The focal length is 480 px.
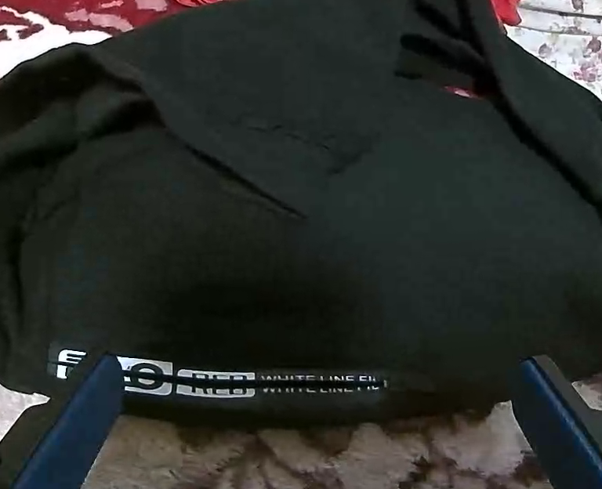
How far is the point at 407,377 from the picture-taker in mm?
196

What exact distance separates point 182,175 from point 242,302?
0.07 metres

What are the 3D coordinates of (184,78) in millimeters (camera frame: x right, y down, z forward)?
(-59, -84, 230)

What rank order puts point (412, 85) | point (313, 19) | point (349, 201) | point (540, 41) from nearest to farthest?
1. point (349, 201)
2. point (313, 19)
3. point (412, 85)
4. point (540, 41)

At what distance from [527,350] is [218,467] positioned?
14.9 centimetres

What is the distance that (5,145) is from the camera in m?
0.17

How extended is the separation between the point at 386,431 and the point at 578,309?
0.12m

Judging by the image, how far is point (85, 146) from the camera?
0.21 metres

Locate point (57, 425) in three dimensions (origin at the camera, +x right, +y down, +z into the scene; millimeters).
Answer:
(-46, 35, 79)

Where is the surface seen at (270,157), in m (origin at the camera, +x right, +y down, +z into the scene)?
(-0.014, -0.039, 0.216)

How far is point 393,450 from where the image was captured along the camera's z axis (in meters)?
0.19

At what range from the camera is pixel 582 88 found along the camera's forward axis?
0.32 metres

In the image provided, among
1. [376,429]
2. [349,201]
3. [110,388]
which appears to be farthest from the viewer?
[349,201]

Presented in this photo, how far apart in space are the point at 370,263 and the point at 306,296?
0.04 metres

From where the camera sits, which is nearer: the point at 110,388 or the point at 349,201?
the point at 110,388

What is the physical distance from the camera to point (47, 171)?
19.8 cm

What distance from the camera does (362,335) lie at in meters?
0.20

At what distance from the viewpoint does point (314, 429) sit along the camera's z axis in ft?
0.61

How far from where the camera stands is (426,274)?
0.719ft

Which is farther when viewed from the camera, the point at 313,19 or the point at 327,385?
the point at 313,19

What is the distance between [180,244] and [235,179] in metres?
0.04

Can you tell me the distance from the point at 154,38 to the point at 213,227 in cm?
11.7

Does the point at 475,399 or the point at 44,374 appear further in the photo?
the point at 475,399
